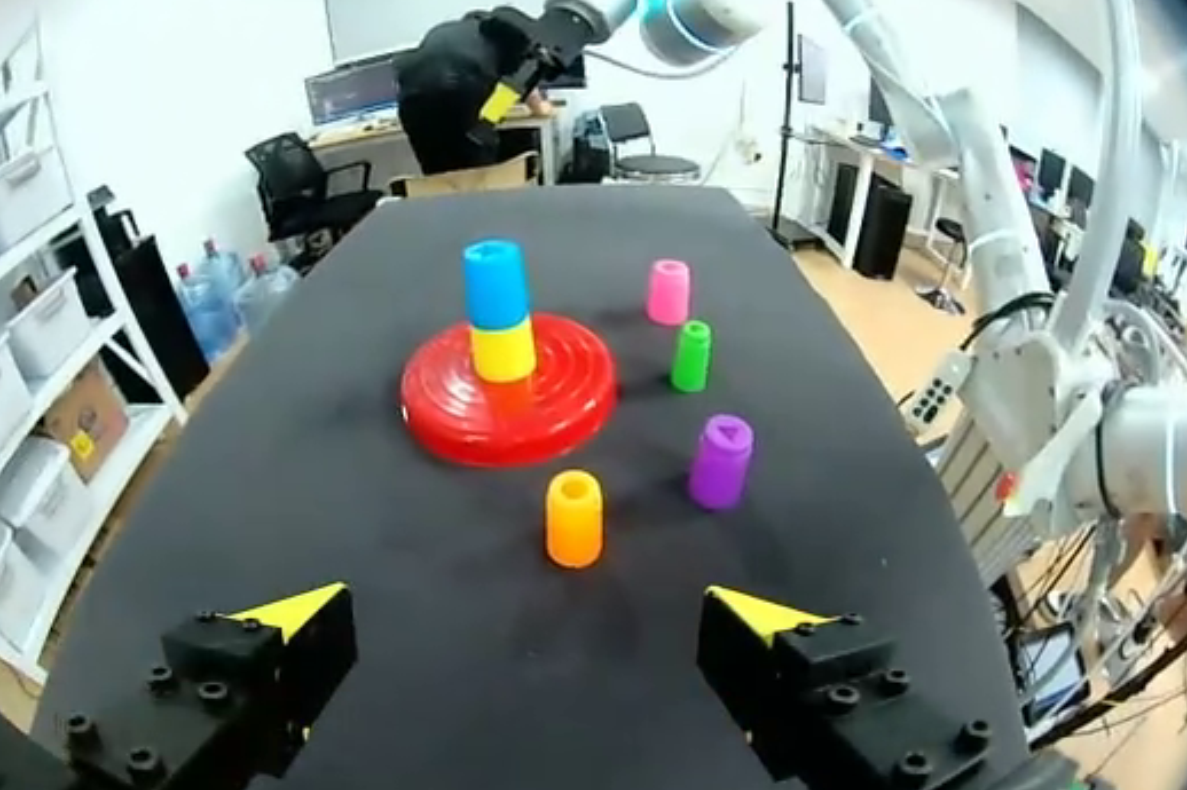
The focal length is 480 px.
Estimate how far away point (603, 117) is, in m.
1.919
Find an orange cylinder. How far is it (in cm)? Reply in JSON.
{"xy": [576, 498], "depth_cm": 25.5}
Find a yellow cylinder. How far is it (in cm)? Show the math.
Position in the image: (505, 356)
Endpoints: (472, 358), (535, 347)
Apparent size = √((535 - 472)² + (358 - 347)²) = 64 px
Physical size ≈ 4.8 cm
Depth = focal length × physical size / apparent size = 480 × 4.8 / 64 = 36.0 cm
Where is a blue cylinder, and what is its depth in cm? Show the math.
Position in the image: (493, 271)
Endpoints: (466, 287), (525, 282)
Apparent size = √((525 - 466)² + (287 - 282)²) = 59 px
Physical size ≈ 4.1 cm
Depth = focal length × physical size / apparent size = 480 × 4.1 / 59 = 33.4 cm
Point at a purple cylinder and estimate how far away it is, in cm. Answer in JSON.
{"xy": [722, 454], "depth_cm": 26.4}
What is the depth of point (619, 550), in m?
0.274
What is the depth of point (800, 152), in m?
2.560
